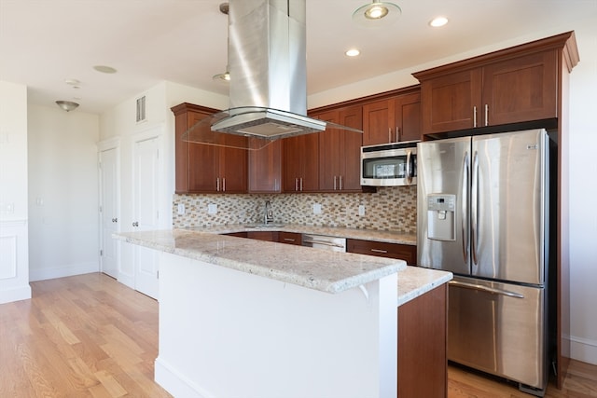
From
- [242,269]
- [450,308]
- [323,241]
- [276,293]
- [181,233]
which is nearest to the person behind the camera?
[242,269]

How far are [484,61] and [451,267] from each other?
158 centimetres

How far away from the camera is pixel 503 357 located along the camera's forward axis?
243cm

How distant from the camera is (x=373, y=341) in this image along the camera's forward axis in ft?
4.01

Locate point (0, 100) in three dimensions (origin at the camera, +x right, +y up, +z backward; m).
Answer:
(-3.61, 1.20, -4.14)

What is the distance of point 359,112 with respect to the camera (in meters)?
3.76

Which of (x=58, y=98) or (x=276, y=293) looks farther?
(x=58, y=98)

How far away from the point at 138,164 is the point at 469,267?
13.9ft

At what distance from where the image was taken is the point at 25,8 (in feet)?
8.25

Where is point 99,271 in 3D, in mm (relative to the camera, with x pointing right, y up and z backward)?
(-3380, -1235, -5805)

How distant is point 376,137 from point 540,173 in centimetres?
163

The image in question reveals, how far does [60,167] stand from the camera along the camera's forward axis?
5.47 m

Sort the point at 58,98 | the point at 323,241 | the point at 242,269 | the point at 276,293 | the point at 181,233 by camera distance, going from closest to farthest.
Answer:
the point at 242,269 < the point at 276,293 < the point at 181,233 < the point at 323,241 < the point at 58,98

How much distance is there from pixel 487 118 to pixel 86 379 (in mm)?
3532

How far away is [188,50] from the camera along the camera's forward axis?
327 cm

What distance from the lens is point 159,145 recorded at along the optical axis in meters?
4.28

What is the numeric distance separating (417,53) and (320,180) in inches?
67.0

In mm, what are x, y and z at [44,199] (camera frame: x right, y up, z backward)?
(-3957, -15, -5324)

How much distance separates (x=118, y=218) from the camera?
521cm

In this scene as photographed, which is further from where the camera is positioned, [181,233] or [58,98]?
[58,98]

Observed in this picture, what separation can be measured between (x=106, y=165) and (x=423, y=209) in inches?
199

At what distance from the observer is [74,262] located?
561cm

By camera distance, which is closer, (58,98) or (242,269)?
(242,269)
